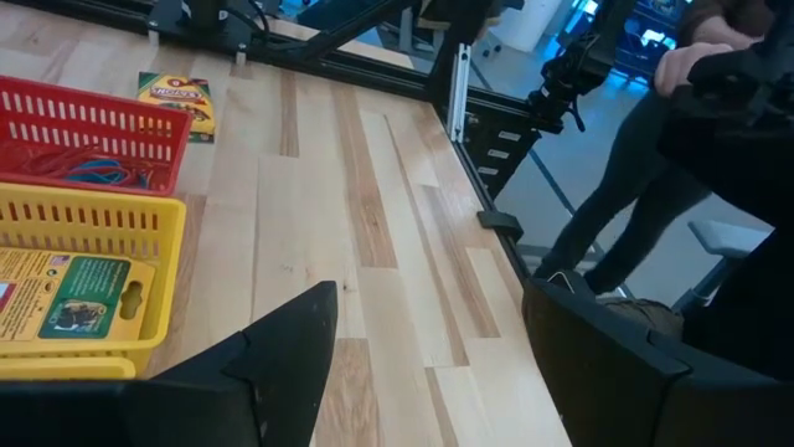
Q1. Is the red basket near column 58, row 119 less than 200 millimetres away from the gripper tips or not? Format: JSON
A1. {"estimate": false}

